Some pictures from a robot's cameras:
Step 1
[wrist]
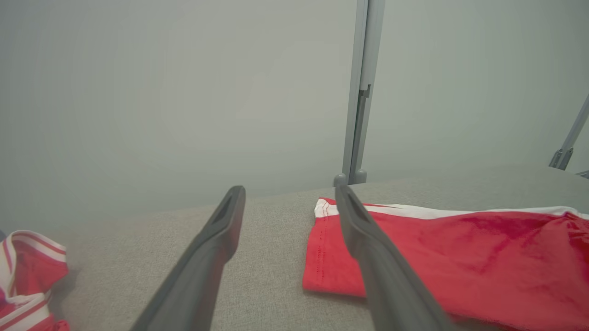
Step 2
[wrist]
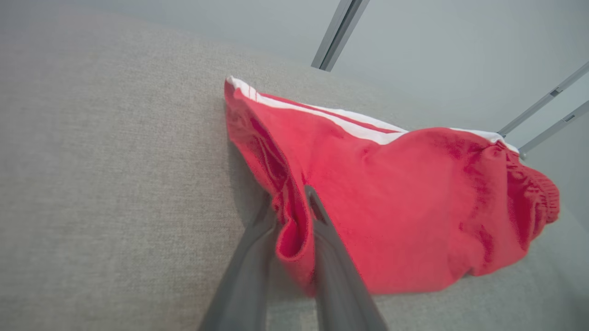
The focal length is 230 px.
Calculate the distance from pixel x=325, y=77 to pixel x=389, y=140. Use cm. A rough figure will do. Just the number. 15
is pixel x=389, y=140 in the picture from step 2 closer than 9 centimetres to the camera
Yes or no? no
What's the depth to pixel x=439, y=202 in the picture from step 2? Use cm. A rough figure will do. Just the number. 18
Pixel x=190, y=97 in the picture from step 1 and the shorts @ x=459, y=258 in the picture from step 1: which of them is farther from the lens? pixel x=190, y=97 in the picture from step 1
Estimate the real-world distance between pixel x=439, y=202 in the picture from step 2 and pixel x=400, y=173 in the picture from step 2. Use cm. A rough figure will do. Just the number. 4
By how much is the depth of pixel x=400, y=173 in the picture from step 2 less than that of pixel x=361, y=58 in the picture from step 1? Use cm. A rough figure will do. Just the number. 41
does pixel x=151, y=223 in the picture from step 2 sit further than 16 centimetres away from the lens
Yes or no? no
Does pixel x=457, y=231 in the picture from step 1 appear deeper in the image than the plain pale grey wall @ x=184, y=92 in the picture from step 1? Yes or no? no
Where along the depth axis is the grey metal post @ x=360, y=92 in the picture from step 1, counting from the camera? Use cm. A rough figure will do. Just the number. 65
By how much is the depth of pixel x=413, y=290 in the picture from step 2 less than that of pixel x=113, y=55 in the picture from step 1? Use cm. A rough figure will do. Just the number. 31
